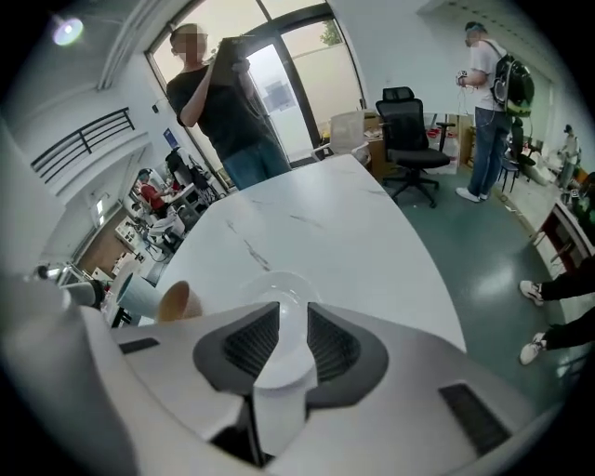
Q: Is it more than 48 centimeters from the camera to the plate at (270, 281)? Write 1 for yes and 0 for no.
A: 0
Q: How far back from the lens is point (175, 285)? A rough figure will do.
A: 22 centimeters.
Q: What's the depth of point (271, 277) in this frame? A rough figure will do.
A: 22 centimeters.
